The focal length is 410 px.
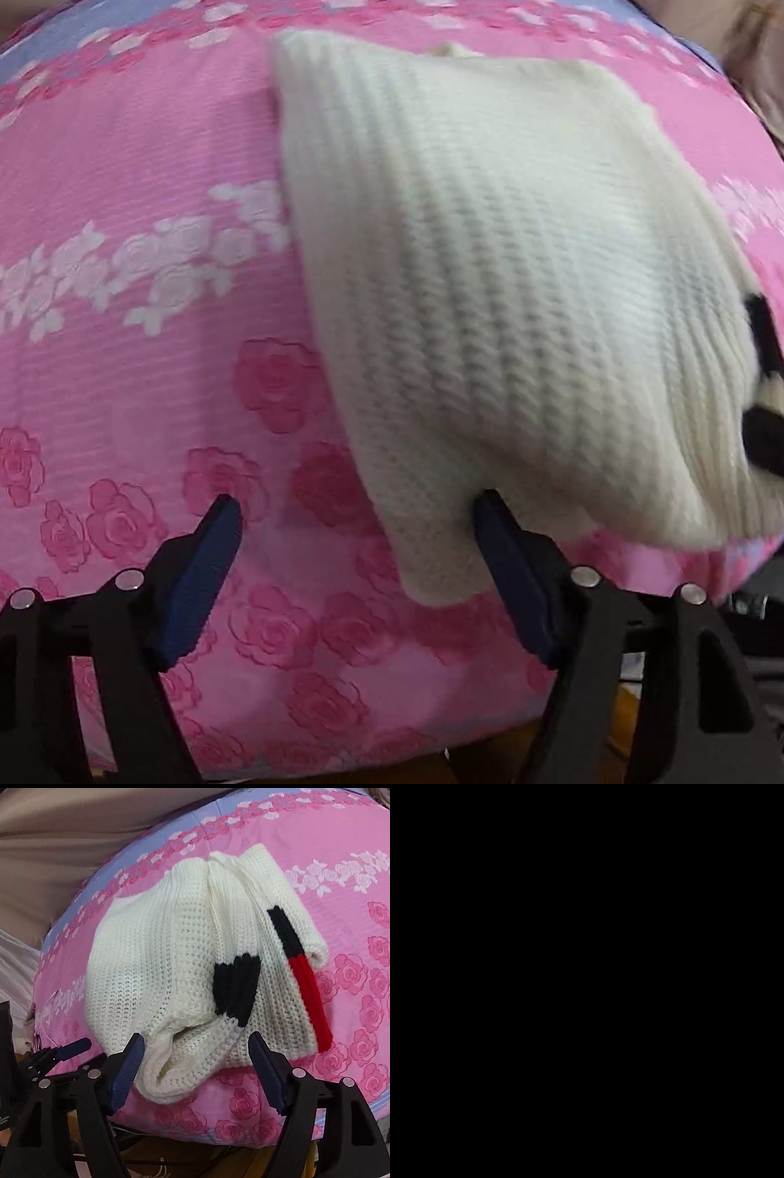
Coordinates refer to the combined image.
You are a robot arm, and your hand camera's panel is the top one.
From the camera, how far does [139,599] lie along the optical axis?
62mm

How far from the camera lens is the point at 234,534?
0.345 ft

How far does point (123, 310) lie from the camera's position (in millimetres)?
146

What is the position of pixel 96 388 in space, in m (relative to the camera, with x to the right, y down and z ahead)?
(-0.122, -0.001, 0.137)

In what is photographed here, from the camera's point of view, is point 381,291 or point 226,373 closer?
point 381,291

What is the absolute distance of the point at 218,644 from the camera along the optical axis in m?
0.123

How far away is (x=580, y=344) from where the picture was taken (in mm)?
93

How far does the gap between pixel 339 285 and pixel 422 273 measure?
2.4cm

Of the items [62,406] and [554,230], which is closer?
[554,230]

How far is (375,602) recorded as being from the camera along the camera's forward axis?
0.137 meters

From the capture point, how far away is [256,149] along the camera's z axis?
17.4 centimetres

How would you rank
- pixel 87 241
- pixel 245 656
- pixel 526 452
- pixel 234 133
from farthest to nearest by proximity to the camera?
pixel 234 133 > pixel 87 241 > pixel 245 656 > pixel 526 452

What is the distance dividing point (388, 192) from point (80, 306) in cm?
14.8

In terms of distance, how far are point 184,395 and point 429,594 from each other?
11.7cm

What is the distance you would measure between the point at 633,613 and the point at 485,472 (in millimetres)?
58

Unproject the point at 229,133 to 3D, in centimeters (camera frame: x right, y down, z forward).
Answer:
(-8.5, -14.1, 17.4)

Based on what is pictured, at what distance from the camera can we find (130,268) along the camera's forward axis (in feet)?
0.494

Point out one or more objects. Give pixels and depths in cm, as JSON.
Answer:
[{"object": "sweater", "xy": [522, 277], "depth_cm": 9.3}]
